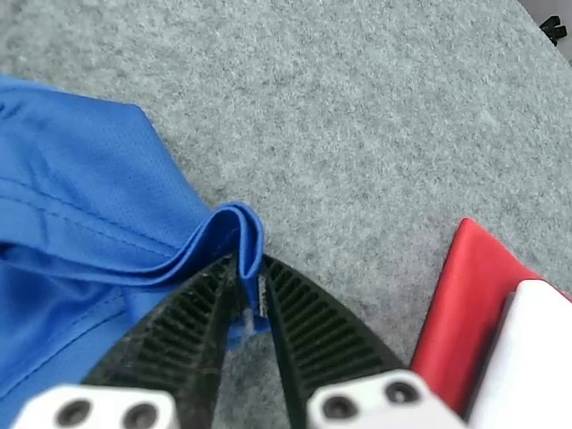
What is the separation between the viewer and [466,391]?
0.593 ft

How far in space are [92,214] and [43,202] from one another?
15 mm

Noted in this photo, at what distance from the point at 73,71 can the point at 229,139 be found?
0.215 ft

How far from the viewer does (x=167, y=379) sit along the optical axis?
0.274ft

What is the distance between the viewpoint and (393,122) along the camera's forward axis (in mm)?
219

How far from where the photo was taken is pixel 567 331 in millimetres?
167

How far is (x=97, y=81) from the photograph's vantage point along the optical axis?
16.2cm

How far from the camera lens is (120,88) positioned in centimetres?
16.5

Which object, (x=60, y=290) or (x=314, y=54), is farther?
(x=314, y=54)

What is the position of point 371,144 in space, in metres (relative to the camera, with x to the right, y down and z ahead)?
(0.046, -0.033, 0.209)

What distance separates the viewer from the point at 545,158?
26.4 cm

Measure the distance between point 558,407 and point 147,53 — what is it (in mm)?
215

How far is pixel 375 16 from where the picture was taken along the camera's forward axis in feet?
0.760

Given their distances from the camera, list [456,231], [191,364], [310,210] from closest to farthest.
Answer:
[191,364], [310,210], [456,231]

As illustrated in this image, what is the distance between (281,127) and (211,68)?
0.134 feet

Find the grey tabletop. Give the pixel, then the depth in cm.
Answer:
(358, 116), 21.0 cm

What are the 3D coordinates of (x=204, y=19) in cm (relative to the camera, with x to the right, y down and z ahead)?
(-3.5, -8.7, 18.8)

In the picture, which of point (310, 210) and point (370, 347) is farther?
point (310, 210)
